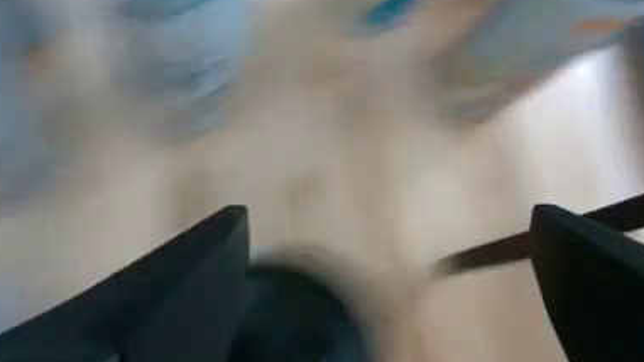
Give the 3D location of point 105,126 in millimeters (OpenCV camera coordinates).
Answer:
(-118, -31, 306)

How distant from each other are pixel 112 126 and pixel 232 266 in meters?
0.238

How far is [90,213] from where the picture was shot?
29.3 centimetres

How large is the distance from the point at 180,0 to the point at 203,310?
0.133 meters

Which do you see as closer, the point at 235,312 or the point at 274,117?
the point at 235,312

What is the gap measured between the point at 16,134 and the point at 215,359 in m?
0.172

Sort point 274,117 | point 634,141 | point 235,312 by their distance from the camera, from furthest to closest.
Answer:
point 634,141 → point 274,117 → point 235,312

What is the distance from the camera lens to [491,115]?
347 millimetres

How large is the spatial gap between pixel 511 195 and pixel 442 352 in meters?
0.109

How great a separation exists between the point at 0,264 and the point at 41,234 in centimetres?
2.2

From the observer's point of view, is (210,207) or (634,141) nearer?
(210,207)

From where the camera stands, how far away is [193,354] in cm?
8.0

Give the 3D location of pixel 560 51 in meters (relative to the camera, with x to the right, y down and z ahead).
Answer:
(0.119, -0.065, 0.265)

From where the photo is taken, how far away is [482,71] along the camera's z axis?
0.314 meters

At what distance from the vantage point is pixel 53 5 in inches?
12.18

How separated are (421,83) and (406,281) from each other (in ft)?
0.420

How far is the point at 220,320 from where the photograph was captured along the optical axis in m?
0.091

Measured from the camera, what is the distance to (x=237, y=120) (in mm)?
323

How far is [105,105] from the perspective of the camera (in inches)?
12.14

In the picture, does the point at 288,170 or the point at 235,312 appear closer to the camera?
the point at 235,312

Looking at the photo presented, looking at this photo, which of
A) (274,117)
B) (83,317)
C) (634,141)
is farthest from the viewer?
(634,141)

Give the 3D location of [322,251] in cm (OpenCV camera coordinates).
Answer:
(0.0, 3.9, 31.6)

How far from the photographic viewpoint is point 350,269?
0.317 meters
